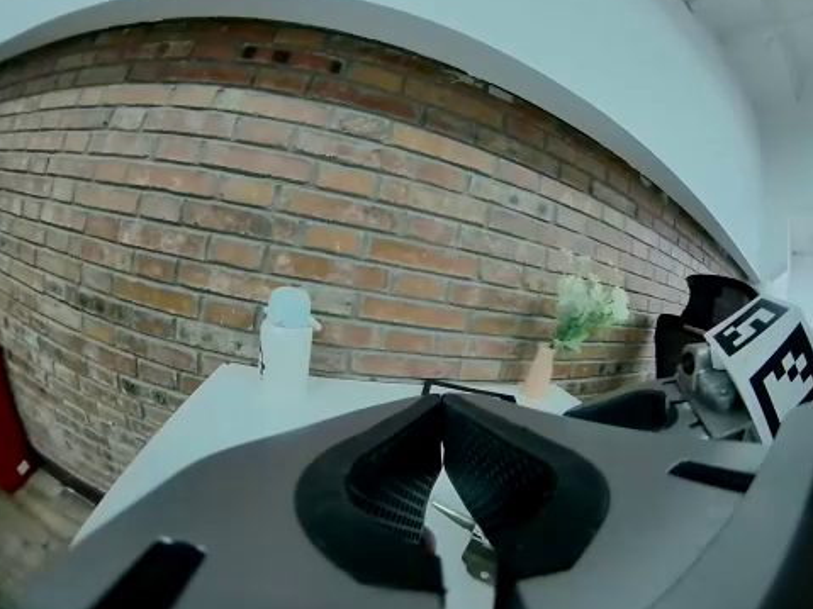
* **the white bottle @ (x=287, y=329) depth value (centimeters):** 34.9
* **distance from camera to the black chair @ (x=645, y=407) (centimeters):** 16.3
